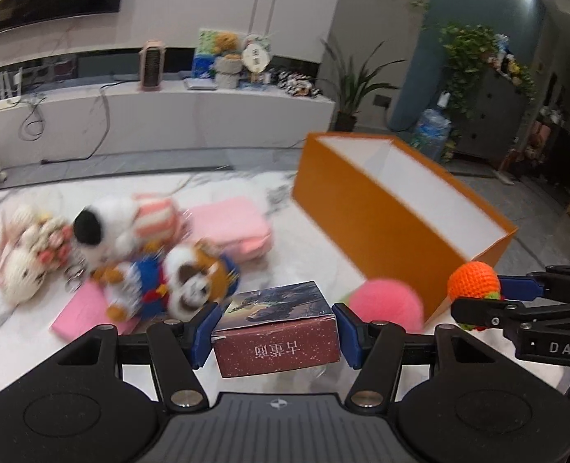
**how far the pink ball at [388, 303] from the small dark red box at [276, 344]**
188 mm

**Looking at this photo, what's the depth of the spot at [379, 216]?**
362 mm

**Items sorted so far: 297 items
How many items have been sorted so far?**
297 items

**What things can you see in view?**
There are black gripper fingers, a small dark red box, several plush toys, some pink items, a large open box, and plants in the background.

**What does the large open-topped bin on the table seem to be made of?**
It looks like it is made of cardboard.

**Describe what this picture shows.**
A black gripper holds a small dark red box above a white table with plush toys and a large open box, while another robotic gripper on the right holds something round and orange.

